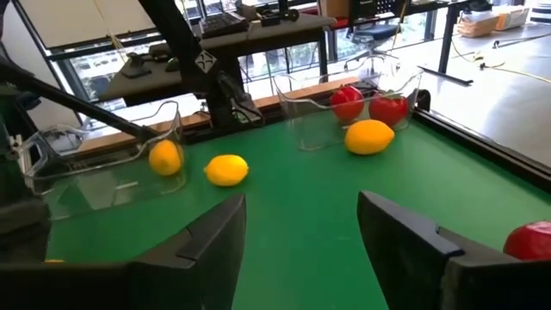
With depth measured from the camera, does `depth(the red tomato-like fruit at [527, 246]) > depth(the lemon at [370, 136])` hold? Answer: No.
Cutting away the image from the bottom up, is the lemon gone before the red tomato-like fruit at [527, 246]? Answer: No.
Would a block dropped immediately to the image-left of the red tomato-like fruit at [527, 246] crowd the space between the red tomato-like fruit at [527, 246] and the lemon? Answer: Yes.
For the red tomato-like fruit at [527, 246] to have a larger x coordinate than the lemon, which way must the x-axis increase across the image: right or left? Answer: Right.
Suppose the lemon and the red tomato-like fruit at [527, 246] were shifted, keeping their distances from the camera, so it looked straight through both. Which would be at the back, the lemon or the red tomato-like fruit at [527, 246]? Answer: The lemon.
